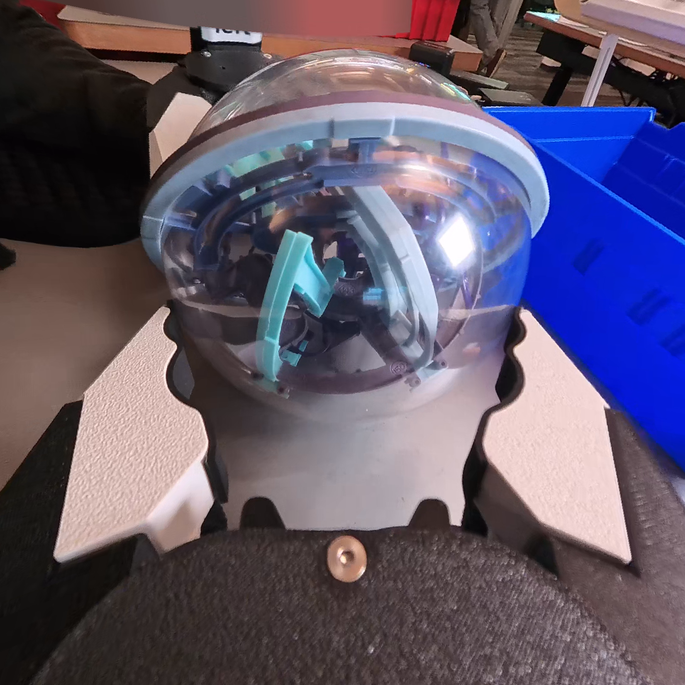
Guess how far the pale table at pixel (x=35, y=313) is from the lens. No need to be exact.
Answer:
approx. 0.22 metres
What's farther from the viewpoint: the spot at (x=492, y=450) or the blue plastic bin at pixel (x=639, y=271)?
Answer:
the blue plastic bin at pixel (x=639, y=271)
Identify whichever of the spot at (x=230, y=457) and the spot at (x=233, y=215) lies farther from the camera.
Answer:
the spot at (x=230, y=457)
